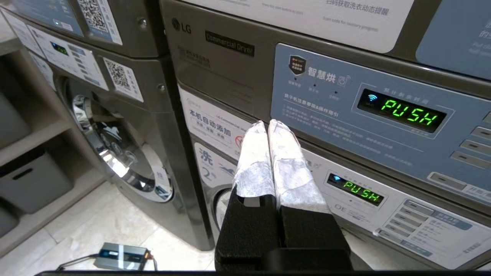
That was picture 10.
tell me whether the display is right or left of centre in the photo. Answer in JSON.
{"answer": "right"}
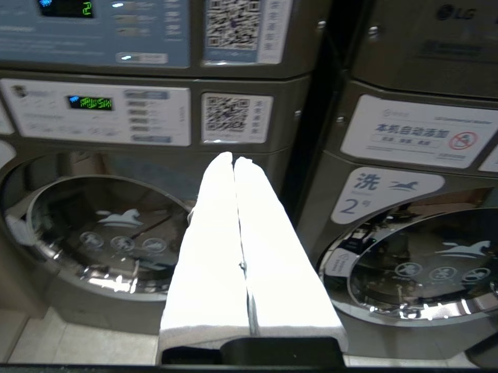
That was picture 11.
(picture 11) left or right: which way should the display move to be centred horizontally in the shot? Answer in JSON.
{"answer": "right"}
